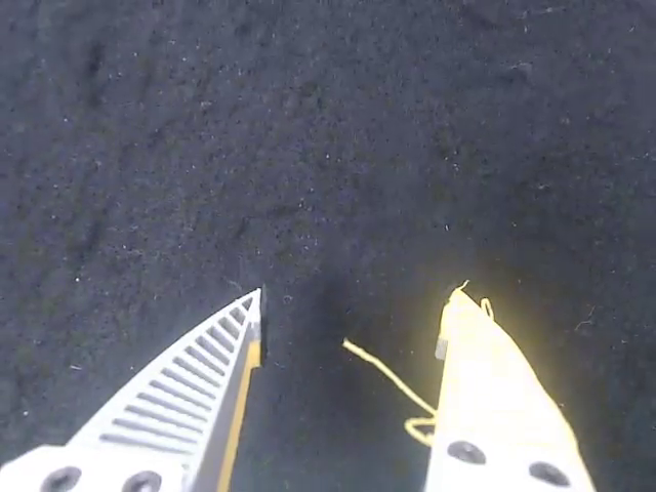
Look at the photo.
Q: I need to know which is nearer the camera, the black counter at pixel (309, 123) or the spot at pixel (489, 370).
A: The spot at pixel (489, 370).
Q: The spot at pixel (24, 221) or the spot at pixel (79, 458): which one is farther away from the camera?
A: The spot at pixel (24, 221).
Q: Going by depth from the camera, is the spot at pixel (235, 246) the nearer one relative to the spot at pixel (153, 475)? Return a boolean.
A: False
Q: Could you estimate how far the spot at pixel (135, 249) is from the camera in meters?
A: Roughly 0.156 m.
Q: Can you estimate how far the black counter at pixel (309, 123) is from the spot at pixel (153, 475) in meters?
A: Roughly 0.125 m.
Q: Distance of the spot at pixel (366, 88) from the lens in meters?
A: Roughly 0.169 m.
